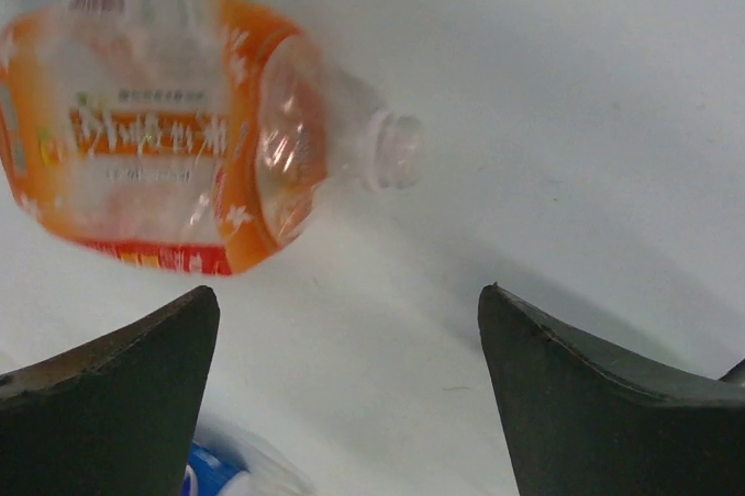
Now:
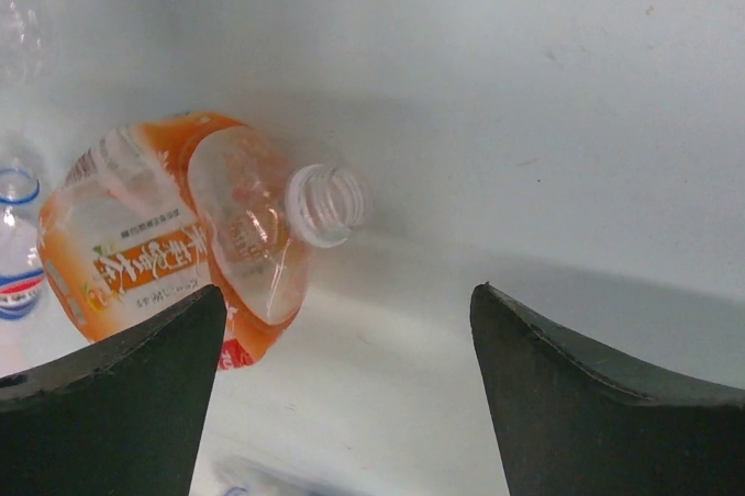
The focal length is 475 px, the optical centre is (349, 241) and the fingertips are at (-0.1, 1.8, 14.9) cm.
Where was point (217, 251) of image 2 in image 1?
[259, 157]
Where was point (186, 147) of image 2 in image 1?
[269, 39]
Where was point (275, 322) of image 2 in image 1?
[280, 241]
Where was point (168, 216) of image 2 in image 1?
[187, 95]
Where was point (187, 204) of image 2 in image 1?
[242, 98]
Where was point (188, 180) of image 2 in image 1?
[262, 75]
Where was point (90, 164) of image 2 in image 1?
[117, 0]
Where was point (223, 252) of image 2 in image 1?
[265, 161]
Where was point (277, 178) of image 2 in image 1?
[309, 103]
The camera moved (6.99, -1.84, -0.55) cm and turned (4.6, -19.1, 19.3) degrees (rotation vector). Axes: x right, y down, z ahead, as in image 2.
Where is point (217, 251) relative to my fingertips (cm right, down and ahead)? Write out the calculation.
In image 1: (259, 157)
Lens distortion: small
Corrected for the turn = (259, 157) rotated by (-4.6, 19.1, -19.3) degrees = (400, 204)
Disparity in x = 400 - 217 = 183 px
Pixels from centre = 400 - 349 = 51 px
Depth = (focal length * move right - pixels from centre * move ahead) / disparity = (475 * 6.99 - 51 * (-0.55)) / 183 = (3320.25 - (-28.05)) / 183 = 3348.3 / 183 = 18.3 cm
Right of the camera = (x - centre x) * depth / focal length = (217 - 349) * 18.3 / 475 = -5.1 cm
Down from the camera = (y - centre y) * depth / focal length = (251 - 241) * 18.3 / 475 = 0.4 cm
From the fingertips = (right, down, depth) - fingertips = (-5.1, 0.4, 18.3) - (-0.1, 1.8, 14.9) = (-5.0, -1.4, 3.4) cm
Between the fingers? no
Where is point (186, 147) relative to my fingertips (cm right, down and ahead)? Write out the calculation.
In image 1: (269, 39)
Lens distortion: small
Corrected for the turn = (269, 39) rotated by (-4.6, 19.1, -19.3) degrees = (372, 96)
Disparity in x = 372 - 186 = 186 px
Pixels from centre = 372 - 349 = 23 px
Depth = (focal length * move right - pixels from centre * move ahead) / disparity = (475 * 6.99 - 23 * (-0.55)) / 186 = (3320.25 - (-12.65)) / 186 = 3332.9 / 186 = 17.9 cm
Right of the camera = (x - centre x) * depth / focal length = (186 - 349) * 17.9 / 475 = -6.1 cm
Down from the camera = (y - centre y) * depth / focal length = (147 - 241) * 17.9 / 475 = -3.5 cm
From the fingertips = (right, down, depth) - fingertips = (-6.1, -3.5, 17.9) - (-0.1, 1.8, 14.9) = (-6.0, -5.3, 3.0) cm
Between the fingers? no
